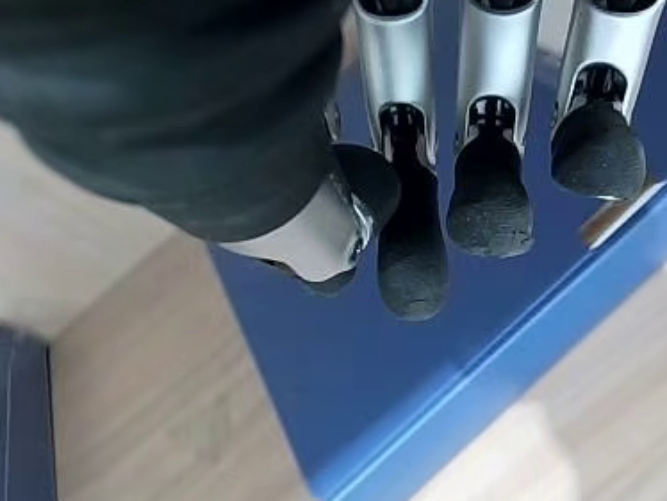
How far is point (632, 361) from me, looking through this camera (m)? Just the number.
0.239
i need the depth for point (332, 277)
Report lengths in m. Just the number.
0.120
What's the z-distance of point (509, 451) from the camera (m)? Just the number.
0.244
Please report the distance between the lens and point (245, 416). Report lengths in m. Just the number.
0.326
